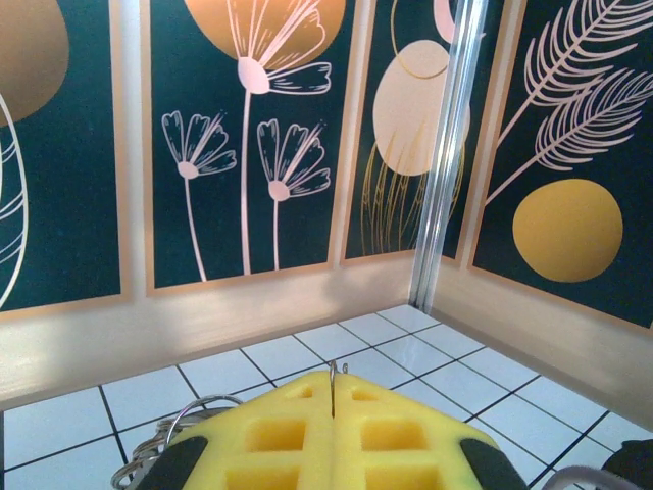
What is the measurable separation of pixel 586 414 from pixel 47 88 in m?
0.795

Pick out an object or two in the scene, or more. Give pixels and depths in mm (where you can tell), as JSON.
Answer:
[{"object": "keyring", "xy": [333, 375]}, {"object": "aluminium post", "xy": [449, 153], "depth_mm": 834}]

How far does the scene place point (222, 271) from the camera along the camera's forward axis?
0.620m

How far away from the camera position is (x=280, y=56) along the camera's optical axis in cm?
57.9

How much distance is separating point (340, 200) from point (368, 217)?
86 mm

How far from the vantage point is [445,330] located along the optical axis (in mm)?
779

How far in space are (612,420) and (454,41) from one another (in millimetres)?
702

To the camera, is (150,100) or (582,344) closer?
(150,100)

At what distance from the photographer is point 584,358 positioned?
0.685 metres

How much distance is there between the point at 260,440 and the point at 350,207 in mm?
684

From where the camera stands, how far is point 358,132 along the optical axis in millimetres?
707

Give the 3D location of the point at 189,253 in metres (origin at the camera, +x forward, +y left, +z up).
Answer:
(0.578, 0.194, -0.009)

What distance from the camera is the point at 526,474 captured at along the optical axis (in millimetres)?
453

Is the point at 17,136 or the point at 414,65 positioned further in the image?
the point at 414,65

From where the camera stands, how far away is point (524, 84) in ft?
2.358

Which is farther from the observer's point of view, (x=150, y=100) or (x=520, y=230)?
(x=520, y=230)

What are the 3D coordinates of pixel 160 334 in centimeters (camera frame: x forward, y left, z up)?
(58.3, 23.8, -12.6)

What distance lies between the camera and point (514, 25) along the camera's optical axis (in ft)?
2.364
